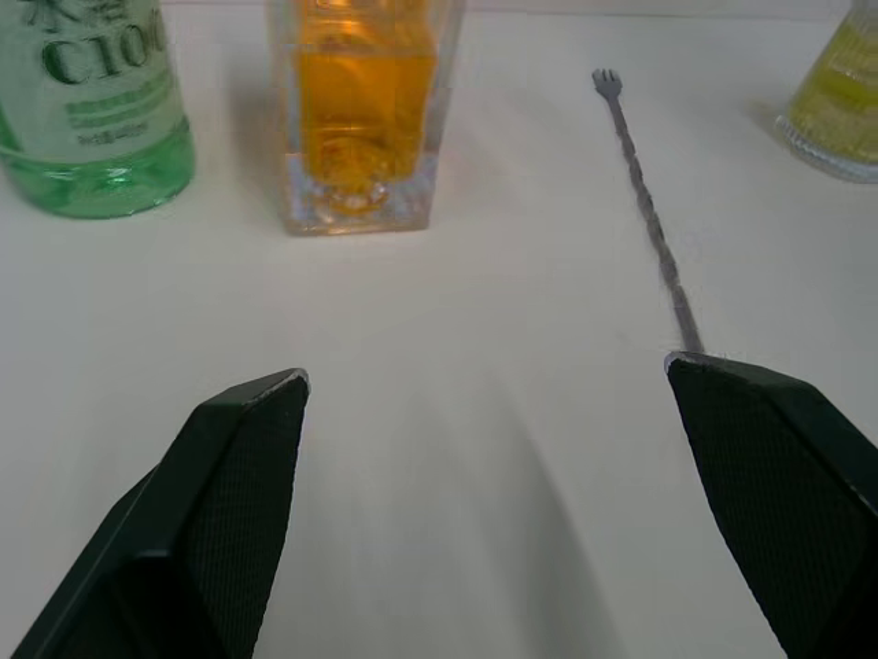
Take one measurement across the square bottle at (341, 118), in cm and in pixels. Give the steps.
Physical size ≈ 5.4 cm
Edge pixels: (280, 118), (445, 118)
Size in the image = 445 - 280 = 165 px
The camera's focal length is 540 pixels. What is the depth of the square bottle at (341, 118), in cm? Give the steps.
Depth = focal length · physical size / size in the image = 540 · 5.4 / 165 = 17.7 cm
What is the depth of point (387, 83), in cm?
16.3
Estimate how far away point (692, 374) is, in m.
0.093
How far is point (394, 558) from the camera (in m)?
0.128
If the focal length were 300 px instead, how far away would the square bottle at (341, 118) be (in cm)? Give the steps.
Depth = focal length · physical size / size in the image = 300 · 5.4 / 165 = 9.8 cm
